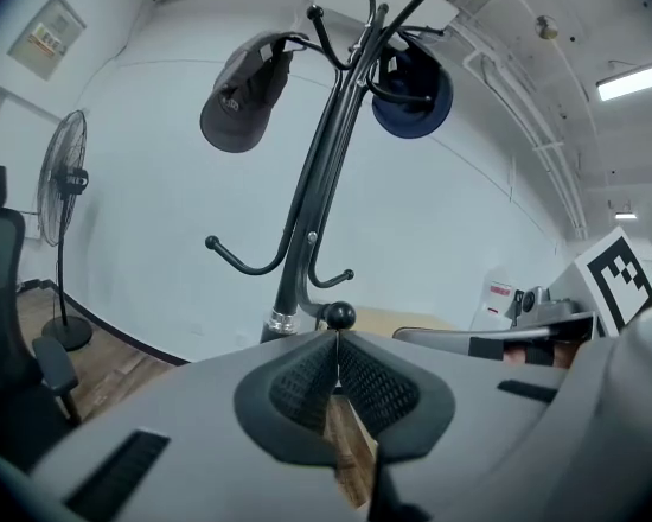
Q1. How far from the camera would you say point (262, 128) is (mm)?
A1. 284

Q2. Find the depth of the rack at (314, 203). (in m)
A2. 0.22

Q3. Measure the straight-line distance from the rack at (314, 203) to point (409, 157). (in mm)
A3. 1339

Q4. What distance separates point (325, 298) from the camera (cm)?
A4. 117

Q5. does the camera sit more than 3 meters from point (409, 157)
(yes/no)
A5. No

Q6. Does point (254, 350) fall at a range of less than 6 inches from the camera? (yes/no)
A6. Yes

